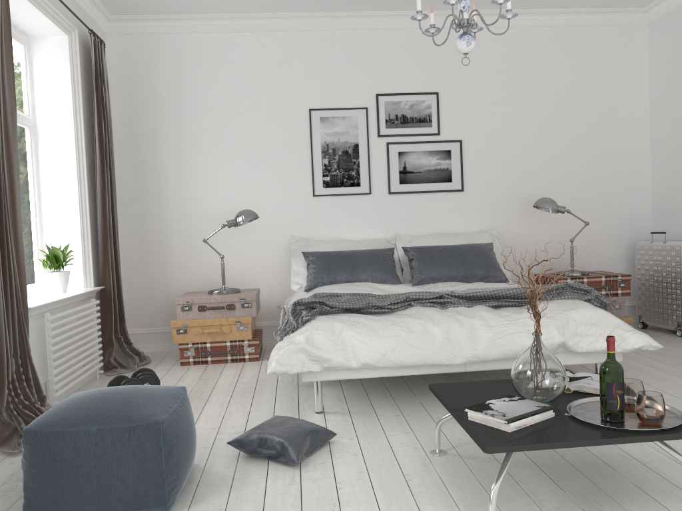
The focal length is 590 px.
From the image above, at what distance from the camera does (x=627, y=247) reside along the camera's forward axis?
18.9ft

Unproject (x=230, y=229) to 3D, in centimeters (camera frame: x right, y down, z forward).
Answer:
(-102, -24, 546)

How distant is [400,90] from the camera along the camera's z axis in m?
5.54

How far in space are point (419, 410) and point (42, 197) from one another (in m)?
3.25

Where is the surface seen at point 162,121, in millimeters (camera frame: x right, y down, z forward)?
(-1628, -1222, 5378)

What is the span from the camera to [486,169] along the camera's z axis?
5.63m

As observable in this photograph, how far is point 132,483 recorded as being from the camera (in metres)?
2.15

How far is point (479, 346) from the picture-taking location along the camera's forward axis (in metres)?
3.27

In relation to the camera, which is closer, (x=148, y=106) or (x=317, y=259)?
(x=317, y=259)

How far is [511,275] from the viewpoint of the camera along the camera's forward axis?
18.7ft

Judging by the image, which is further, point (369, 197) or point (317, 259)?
point (369, 197)

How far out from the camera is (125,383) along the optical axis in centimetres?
366

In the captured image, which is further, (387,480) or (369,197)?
(369,197)

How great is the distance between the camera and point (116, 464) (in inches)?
83.9

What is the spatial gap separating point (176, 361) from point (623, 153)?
4.60 meters

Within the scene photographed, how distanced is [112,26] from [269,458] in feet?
14.1

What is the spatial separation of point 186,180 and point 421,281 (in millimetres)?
2333

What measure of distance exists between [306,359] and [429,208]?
2789 millimetres

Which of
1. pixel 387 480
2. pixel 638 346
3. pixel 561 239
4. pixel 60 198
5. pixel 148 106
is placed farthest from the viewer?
pixel 561 239

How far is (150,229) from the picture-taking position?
17.7 ft

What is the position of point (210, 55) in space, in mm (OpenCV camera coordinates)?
(-1188, -1826, 5388)

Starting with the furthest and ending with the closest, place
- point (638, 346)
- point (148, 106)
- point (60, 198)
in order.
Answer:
point (148, 106) > point (60, 198) > point (638, 346)

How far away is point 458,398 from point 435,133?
3.58 metres
